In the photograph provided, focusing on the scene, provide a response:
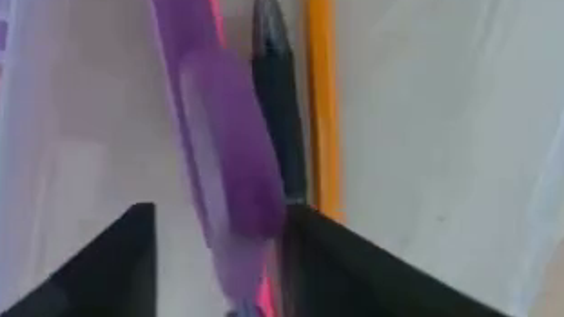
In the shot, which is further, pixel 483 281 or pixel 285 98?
pixel 483 281

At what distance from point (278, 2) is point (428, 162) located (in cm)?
6.6

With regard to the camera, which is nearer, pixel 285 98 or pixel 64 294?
pixel 64 294

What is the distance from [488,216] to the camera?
0.632ft

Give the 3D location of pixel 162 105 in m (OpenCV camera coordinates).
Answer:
(-0.033, -0.014, 0.157)

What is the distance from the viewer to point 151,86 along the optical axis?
0.155 metres

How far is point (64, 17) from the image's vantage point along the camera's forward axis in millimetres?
144

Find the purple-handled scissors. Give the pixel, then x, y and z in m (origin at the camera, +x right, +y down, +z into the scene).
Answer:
(202, 109), at (-0.013, -0.008, 0.092)

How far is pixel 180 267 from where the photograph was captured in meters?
0.173

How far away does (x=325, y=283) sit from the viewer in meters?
0.088

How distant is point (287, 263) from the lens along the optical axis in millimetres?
107

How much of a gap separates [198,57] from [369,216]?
10.1 centimetres

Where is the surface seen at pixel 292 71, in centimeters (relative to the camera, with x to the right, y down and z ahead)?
(0.2, -2.3, 15.8)

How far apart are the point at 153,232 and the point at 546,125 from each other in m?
0.136

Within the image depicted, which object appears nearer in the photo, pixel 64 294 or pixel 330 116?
pixel 64 294

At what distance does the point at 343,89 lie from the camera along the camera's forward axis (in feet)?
0.554

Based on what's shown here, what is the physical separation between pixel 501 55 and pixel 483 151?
0.028 meters

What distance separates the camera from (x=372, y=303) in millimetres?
74
